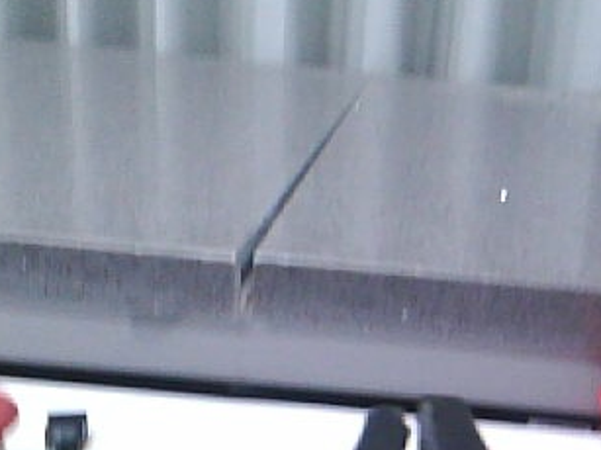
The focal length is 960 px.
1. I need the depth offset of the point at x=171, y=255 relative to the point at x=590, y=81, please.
-53.2 centimeters
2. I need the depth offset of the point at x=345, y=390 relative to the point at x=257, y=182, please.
-9.8 centimeters
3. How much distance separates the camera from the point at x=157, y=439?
55.3 centimeters
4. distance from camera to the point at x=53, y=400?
59.2 centimeters
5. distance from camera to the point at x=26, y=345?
61.2 centimeters
